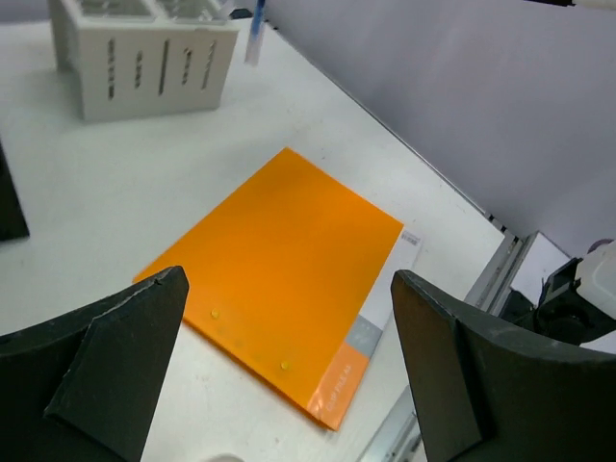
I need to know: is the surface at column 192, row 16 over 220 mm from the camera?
Yep
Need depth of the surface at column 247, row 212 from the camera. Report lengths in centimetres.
48.0 cm
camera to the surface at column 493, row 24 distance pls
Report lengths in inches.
23.7 in
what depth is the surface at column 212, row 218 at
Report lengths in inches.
17.9 in
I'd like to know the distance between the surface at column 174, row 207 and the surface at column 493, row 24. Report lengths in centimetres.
57.3 cm
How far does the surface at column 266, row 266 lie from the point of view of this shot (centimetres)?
43.9 cm
